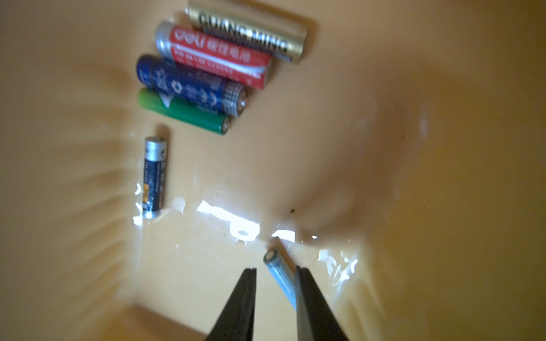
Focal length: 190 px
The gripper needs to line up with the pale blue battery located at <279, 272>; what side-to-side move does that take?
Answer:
Best guess: 0.4 cm to the right.
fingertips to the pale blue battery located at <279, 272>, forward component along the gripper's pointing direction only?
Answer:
1.2 cm along the approach axis.
